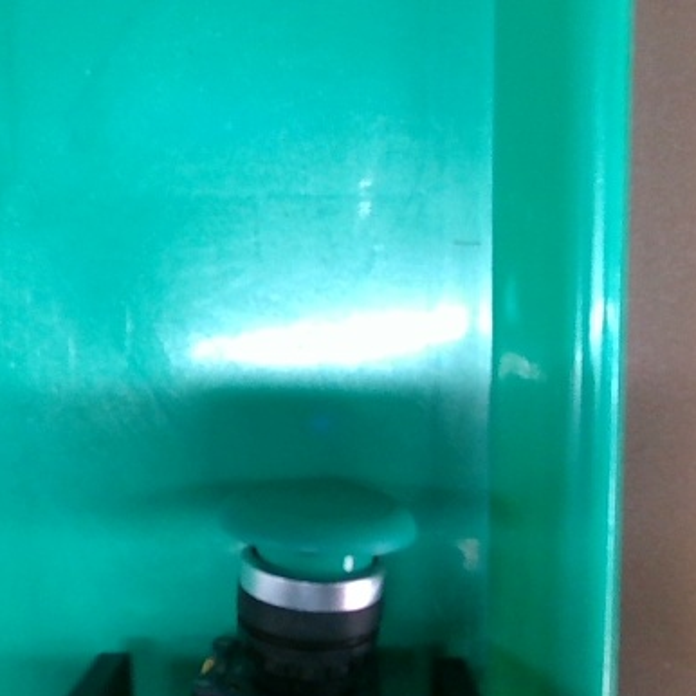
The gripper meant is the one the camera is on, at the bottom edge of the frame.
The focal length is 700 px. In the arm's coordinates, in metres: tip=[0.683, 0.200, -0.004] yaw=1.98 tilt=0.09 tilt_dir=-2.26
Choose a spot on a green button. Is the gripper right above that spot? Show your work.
Green button: at (294, 622)
Where the gripper would land: (287, 689)
Offset right in the picture ≈ 0.004 m
Offset up in the picture ≈ 0.025 m
Picture right, in the arm's axes = (cos(yaw), sin(yaw)) = (cos(1.98), sin(1.98)) = (-0.398, 0.917)
Picture up, in the arm's axes = (-sin(yaw), cos(yaw)) = (-0.917, -0.398)
Move = offset right * picture right + offset up * picture up = 0.004 * (-0.398, 0.917) + 0.025 * (-0.917, -0.398) = (-0.025, -0.006) m
Target = tip + move = (0.683, 0.200) + (-0.025, -0.006) = (0.658, 0.194) m
Length of the move = sqrt((-0.025)^2 + (-0.006)^2) = 0.026 m
Lined up (within 0.02 m)? 0.026 >= 0.02, so no
